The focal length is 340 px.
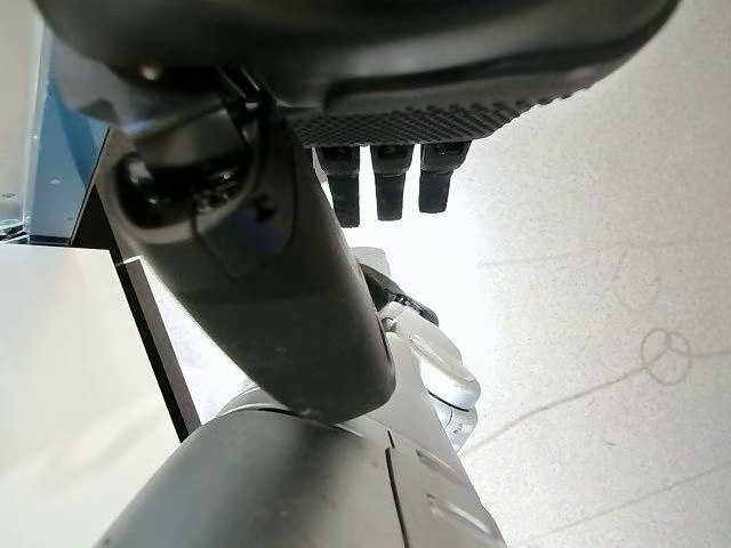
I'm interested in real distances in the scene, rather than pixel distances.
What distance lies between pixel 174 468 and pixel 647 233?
765mm

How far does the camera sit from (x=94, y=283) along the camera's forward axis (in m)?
0.633

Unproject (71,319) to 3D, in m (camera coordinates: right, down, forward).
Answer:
(-0.475, 0.055, 0.561)

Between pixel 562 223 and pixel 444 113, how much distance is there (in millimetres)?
648

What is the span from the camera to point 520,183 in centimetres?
61.8

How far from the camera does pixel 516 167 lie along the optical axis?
2.022 ft

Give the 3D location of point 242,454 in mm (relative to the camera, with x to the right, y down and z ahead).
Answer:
(-32, 44, 90)

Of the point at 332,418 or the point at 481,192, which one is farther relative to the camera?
the point at 481,192

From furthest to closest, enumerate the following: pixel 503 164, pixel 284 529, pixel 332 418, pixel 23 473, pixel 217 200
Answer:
pixel 503 164 → pixel 23 473 → pixel 332 418 → pixel 284 529 → pixel 217 200

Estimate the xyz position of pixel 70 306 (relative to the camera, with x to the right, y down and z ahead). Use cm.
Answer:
(-48.3, 3.5, 56.7)

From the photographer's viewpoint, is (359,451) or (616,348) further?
(616,348)

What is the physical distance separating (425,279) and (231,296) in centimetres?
60.5

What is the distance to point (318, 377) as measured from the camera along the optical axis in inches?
3.10

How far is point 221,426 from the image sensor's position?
10.4cm

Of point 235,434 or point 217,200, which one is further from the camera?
point 235,434

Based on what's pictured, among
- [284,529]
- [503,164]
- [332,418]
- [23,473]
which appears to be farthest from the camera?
[503,164]

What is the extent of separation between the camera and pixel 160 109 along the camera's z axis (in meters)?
0.047

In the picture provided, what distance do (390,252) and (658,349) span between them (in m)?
0.511

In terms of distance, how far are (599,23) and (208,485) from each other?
11.2 cm

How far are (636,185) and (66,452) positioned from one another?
3.208ft

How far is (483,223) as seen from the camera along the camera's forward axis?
62.8cm

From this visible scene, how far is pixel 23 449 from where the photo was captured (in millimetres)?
413

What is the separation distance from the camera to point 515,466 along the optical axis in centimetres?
65.6
